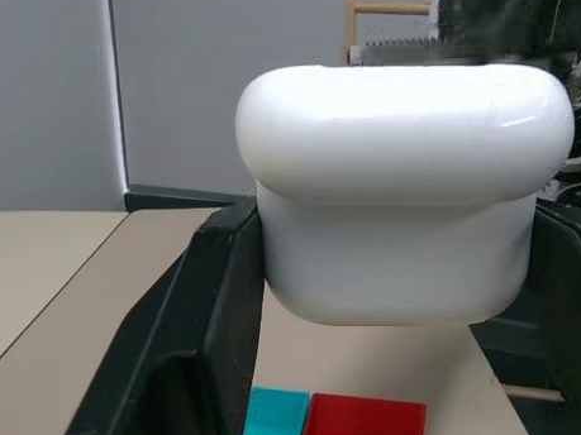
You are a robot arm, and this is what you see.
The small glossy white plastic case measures 46mm across.
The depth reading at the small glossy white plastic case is 82mm.
